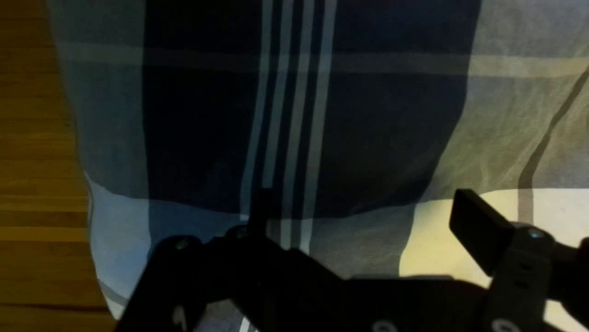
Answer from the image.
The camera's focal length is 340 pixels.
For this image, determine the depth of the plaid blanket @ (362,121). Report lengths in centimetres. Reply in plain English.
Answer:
Measured from the camera, the plaid blanket @ (362,121) is 16.8 centimeters away.
